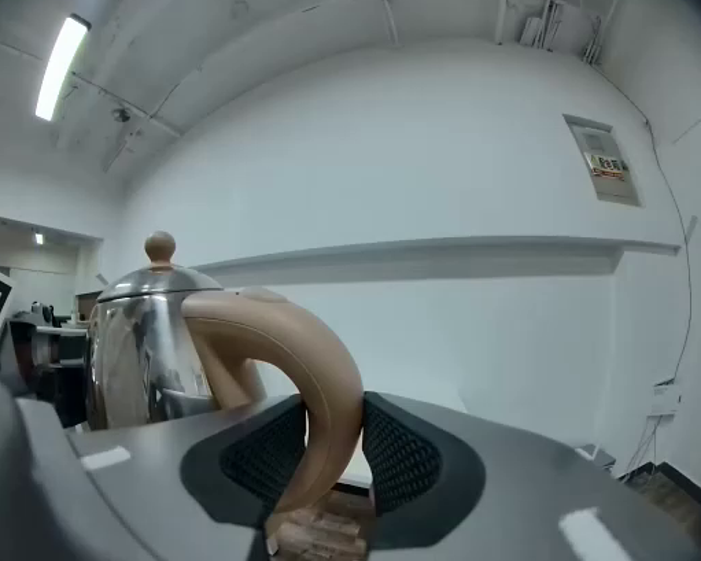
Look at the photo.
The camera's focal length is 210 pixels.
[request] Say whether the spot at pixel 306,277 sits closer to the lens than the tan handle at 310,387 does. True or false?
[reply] False
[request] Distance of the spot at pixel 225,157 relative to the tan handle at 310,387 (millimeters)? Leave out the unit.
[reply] 1848
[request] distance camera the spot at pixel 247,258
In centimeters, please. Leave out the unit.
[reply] 114.7
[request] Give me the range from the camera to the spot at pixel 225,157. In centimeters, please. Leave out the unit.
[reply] 132.4
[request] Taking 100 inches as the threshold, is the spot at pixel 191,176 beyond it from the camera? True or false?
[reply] False
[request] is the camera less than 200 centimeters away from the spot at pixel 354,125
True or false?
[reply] True
